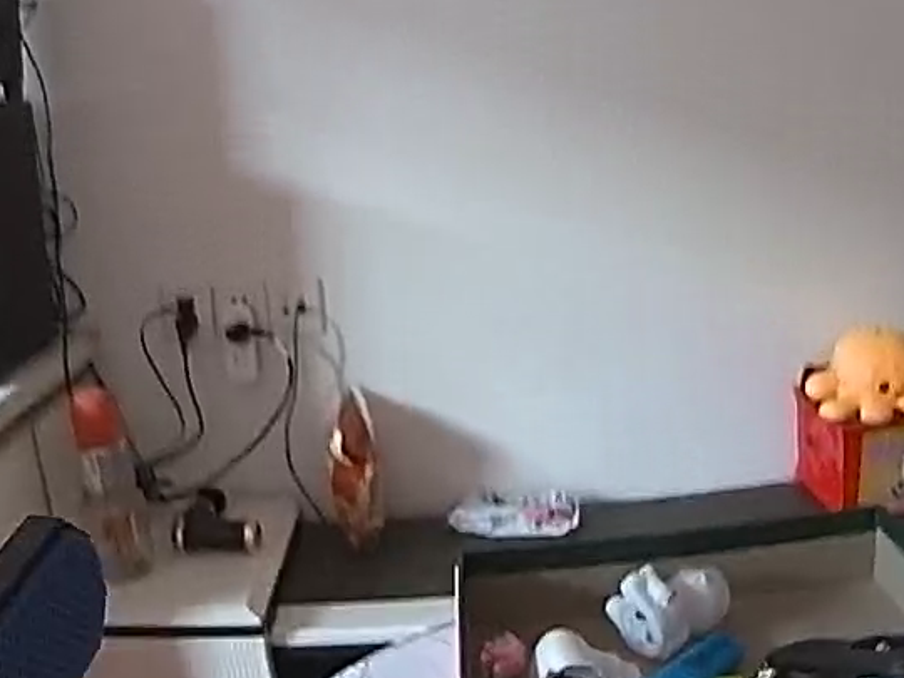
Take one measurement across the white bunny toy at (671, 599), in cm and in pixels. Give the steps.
True size ≈ 6.9 cm
Edges: (619, 634), (717, 569)
Apparent size = sqrt((717 - 619)^2 + (634 - 569)^2) = 118 px
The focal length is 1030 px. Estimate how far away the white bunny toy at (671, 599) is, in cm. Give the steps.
Depth = focal length * true size / apparent size = 1030 * 6.9 / 118 = 60.2 cm
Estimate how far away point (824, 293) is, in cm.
160.2
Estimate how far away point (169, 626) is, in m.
1.175
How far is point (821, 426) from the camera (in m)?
1.474
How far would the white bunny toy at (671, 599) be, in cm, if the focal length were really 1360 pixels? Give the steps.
Depth = focal length * true size / apparent size = 1360 * 6.9 / 118 = 79.5 cm
